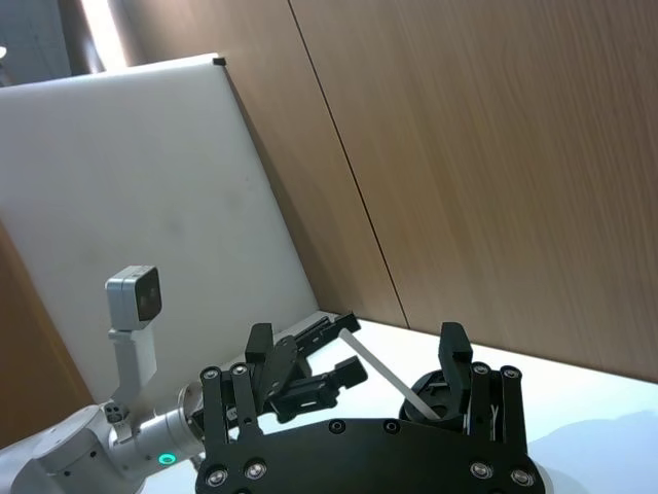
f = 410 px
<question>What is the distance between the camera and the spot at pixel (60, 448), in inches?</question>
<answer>Its depth is about 13.0 in.</answer>
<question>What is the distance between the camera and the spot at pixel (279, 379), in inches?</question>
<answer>Its depth is about 12.2 in.</answer>
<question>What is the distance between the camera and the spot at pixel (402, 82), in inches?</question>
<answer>Its depth is about 21.2 in.</answer>
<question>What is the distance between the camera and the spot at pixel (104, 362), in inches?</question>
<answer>Its depth is about 31.6 in.</answer>
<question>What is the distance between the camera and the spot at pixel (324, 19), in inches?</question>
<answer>Its depth is about 24.3 in.</answer>
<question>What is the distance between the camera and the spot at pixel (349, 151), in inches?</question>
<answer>Its depth is about 27.6 in.</answer>
